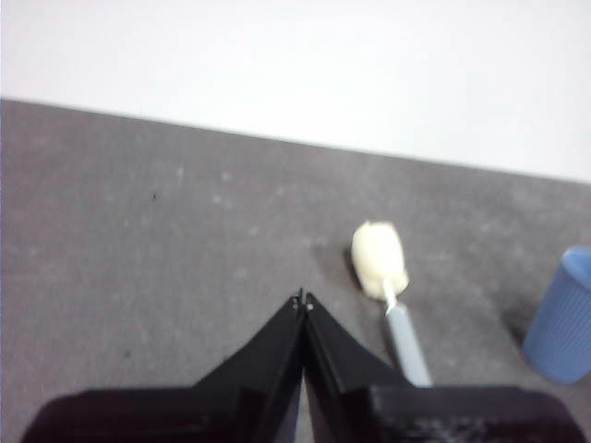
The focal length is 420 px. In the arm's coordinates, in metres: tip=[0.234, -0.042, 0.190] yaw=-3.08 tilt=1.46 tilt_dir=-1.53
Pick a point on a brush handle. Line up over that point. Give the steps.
Brush handle: at (399, 320)
Where the gripper would land: below the picture
Gap right in the picture ≈ 0.125 m
Gap up in the picture ≈ 0.198 m
Picture right, in the arm's axes = (cos(yaw), sin(yaw)) = (cos(-3.08), sin(-3.08)) = (-0.998, -0.062)
Picture up, in the arm's axes = (-sin(yaw), cos(yaw)) = (0.062, -0.998)
Move = gap right * picture right + gap up * picture up = 0.125 * (-0.998, -0.062) + 0.198 * (0.062, -0.998) = (-0.112, -0.205) m
Goal = tip + move = (0.234, -0.042) + (-0.112, -0.205) = (0.122, -0.247) m
Distance to move = sqrt((-0.112)^2 + (-0.205)^2) = 0.234 m
Lined up to begin with (within 0.02 m)? 0.234 >= 0.02, so no
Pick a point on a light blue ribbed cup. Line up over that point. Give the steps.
Light blue ribbed cup: at (557, 345)
Where the gripper would land: below the picture
Gap right in the picture ≈ 0.274 m
Gap up in the picture ≈ 0.190 m
Picture right, in the arm's axes = (cos(yaw), sin(yaw)) = (cos(-3.08), sin(-3.08)) = (-0.998, -0.062)
Picture up, in the arm's axes = (-sin(yaw), cos(yaw)) = (0.062, -0.998)
Move = gap right * picture right + gap up * picture up = 0.274 * (-0.998, -0.062) + 0.190 * (0.062, -0.998) = (-0.262, -0.207) m
Goal = tip + move = (0.234, -0.042) + (-0.262, -0.207) = (-0.028, -0.249) m
Distance to move = sqrt((-0.262)^2 + (-0.207)^2) = 0.334 m
Lined up to begin with (within 0.02 m)? 0.334 >= 0.02, so no
